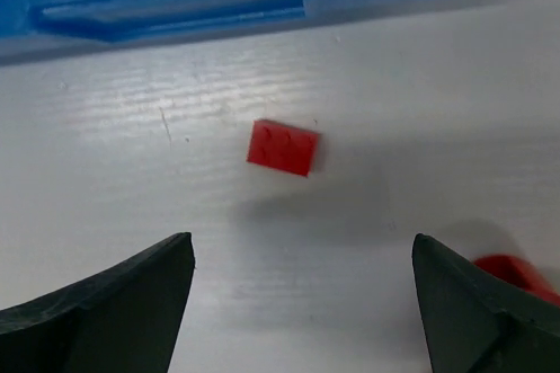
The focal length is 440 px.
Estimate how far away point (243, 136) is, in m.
0.171
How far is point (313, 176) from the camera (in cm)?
17.2
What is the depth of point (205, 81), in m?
0.168
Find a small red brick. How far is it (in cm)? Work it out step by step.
Position in the image: (283, 147)
Endpoints: (252, 139), (313, 155)
Span in the image = sqrt((313 - 252)**2 + (155 - 139)**2) = 63 px
True span ~ 2.4 cm
Depth = focal length * true span / span in the image = 440 * 2.4 / 63 = 16.8 cm
